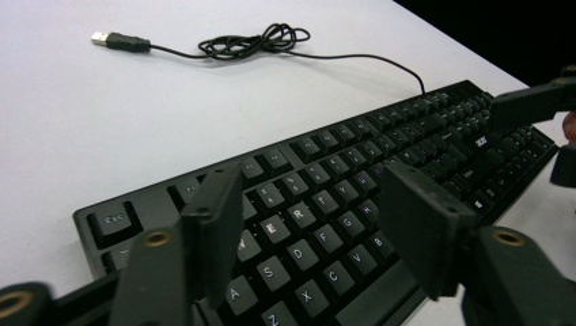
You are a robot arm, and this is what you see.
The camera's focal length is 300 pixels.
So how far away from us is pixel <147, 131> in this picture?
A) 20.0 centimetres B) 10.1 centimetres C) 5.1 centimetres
A)

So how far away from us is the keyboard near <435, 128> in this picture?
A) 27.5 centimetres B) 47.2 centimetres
A)

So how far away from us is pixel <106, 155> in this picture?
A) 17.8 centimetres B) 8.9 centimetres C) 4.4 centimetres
A)

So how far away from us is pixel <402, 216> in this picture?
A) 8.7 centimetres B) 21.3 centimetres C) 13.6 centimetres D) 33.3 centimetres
A)

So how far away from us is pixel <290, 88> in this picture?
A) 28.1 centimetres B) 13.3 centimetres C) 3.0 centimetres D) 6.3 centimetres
A)

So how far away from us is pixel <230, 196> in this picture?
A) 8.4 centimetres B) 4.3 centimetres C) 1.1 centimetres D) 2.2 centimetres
A)

